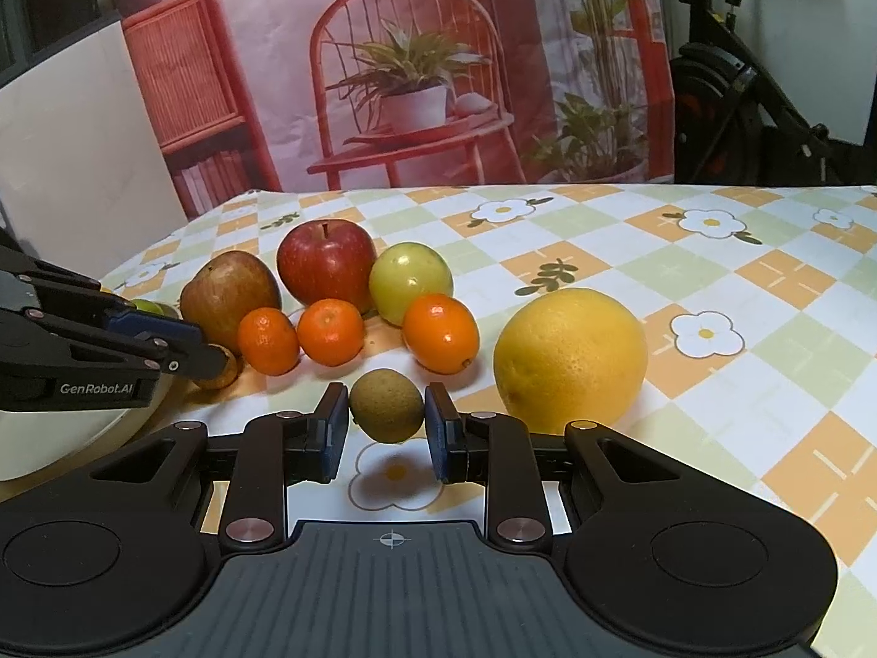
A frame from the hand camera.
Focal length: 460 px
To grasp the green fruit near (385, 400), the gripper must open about 0.026 m.
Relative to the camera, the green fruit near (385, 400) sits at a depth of 0.146 m.
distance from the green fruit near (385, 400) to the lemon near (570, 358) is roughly 0.065 m
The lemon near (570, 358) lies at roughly 0.149 m from the camera.
